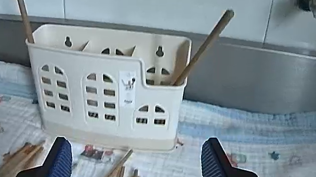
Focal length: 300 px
the cream utensil holder at [108, 85] physical width:
187mm.
